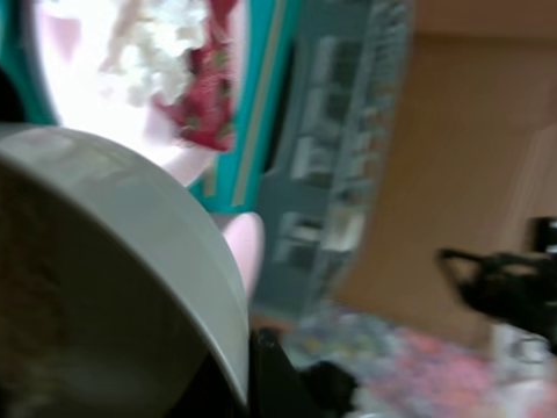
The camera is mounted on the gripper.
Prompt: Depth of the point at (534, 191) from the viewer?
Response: Approx. 96.2 cm

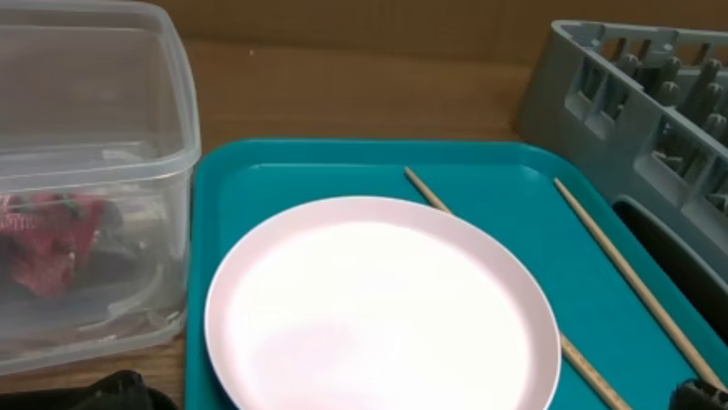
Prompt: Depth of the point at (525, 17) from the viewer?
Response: Approx. 61.5 cm

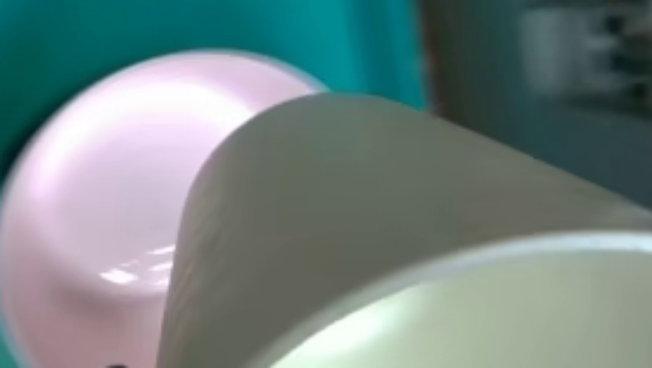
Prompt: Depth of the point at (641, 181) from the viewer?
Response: Approx. 23.7 cm

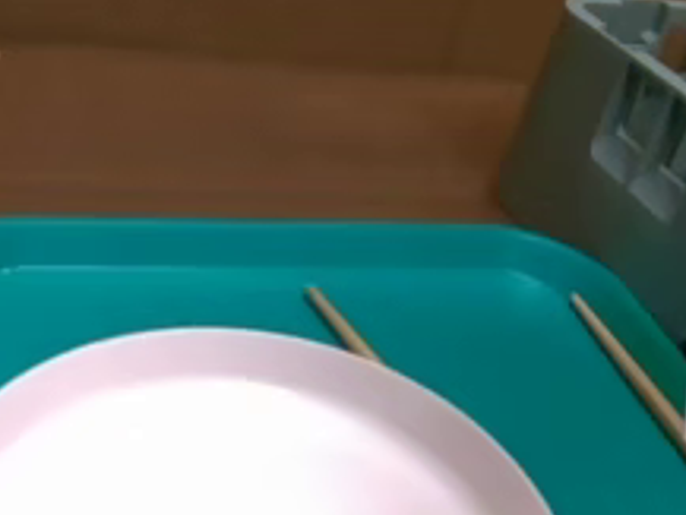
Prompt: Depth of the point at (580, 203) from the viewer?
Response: Approx. 48.2 cm

